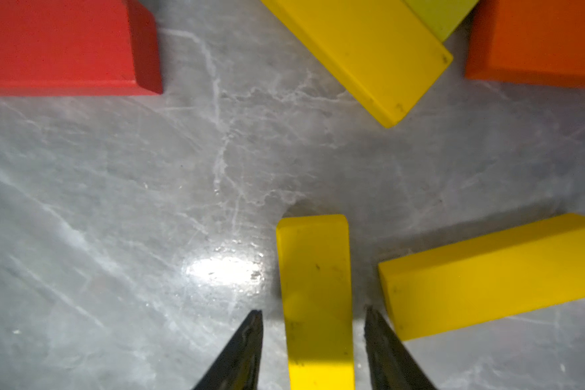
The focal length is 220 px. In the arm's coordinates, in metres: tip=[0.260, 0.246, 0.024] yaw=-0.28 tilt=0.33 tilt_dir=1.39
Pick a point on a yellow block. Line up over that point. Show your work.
Yellow block: pixel (314, 277)
Going straight down, the gripper lands at: (305, 320)
Gap right in the image ≈ 0.004 m
Gap up in the image ≈ 0.019 m
Image right, in the arm's axes = (cos(yaw), sin(yaw)) = (cos(-0.28), sin(-0.28)) = (0.961, -0.276)
Image up, in the arm's axes = (-sin(yaw), cos(yaw)) = (0.276, 0.961)
Move = gap right × image right + gap up × image up = 0.004 × (0.961, -0.276) + 0.019 × (0.276, 0.961) = (0.009, 0.017) m
Target = tip + move = (0.260, 0.246) + (0.009, 0.017) = (0.269, 0.263) m
Length of the move = √(0.009² + 0.017²) = 0.019 m
Lined up before moving (within 0.02 m)? 0.019 < 0.02, so yes
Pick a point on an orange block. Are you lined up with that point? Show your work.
Orange block: pixel (544, 41)
Going straight down, the gripper lands at: (305, 320)
Gap right in the image ≈ 0.084 m
Gap up in the image ≈ 0.103 m
Image right, in the arm's axes = (cos(yaw), sin(yaw)) = (cos(-0.28), sin(-0.28)) = (0.961, -0.276)
Image up, in the arm's axes = (-sin(yaw), cos(yaw)) = (0.276, 0.961)
Move = gap right × image right + gap up × image up = 0.084 × (0.961, -0.276) + 0.103 × (0.276, 0.961) = (0.109, 0.076) m
Target = tip + move = (0.260, 0.246) + (0.109, 0.076) = (0.369, 0.322) m
Length of the move = √(0.109² + 0.076²) = 0.133 m
Lined up (within 0.02 m)? 0.133 ≥ 0.02, so no
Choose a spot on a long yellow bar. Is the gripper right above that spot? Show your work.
Long yellow bar: pixel (365, 58)
Going straight down, the gripper lands at: (305, 320)
Gap right in the image ≈ 0.021 m
Gap up in the image ≈ 0.098 m
Image right, in the arm's axes = (cos(yaw), sin(yaw)) = (cos(-0.28), sin(-0.28)) = (0.961, -0.276)
Image up, in the arm's axes = (-sin(yaw), cos(yaw)) = (0.276, 0.961)
Move = gap right × image right + gap up × image up = 0.021 × (0.961, -0.276) + 0.098 × (0.276, 0.961) = (0.047, 0.088) m
Target = tip + move = (0.260, 0.246) + (0.047, 0.088) = (0.307, 0.334) m
Length of the move = √(0.047² + 0.088²) = 0.100 m
Lined up (within 0.02 m)? 0.100 ≥ 0.02, so no
